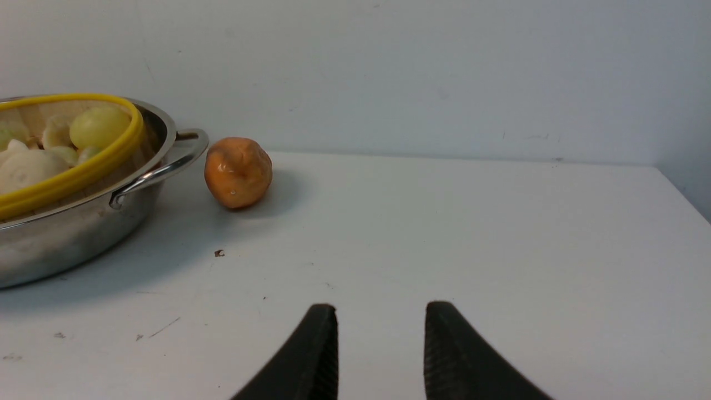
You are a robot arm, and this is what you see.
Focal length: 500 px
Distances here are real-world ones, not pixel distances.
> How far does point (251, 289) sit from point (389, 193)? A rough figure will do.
186 mm
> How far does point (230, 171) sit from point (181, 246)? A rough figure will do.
77 mm
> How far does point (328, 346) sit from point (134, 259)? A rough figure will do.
376 mm
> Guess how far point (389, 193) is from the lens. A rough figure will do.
513 mm
